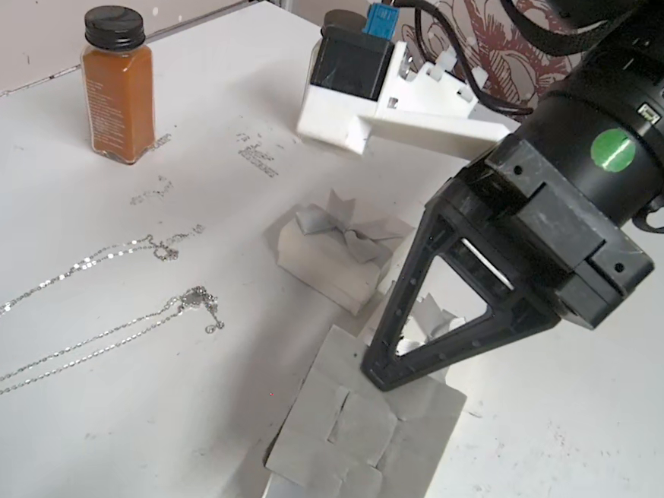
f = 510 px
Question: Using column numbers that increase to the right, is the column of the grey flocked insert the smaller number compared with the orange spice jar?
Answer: no

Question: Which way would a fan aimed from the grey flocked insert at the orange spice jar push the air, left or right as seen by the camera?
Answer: left

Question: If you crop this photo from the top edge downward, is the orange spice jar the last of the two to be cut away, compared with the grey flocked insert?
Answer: no

